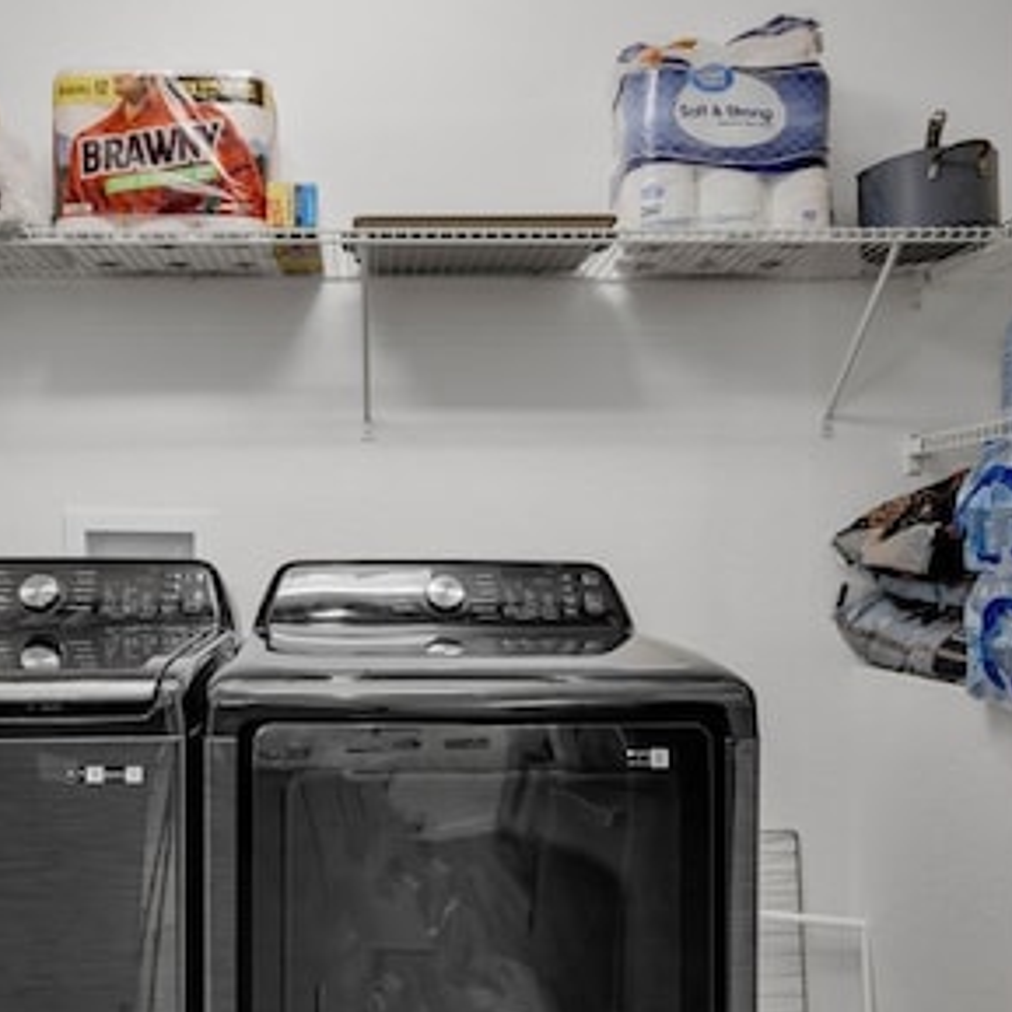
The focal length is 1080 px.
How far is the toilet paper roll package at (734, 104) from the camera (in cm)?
187.0
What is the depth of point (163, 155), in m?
1.852
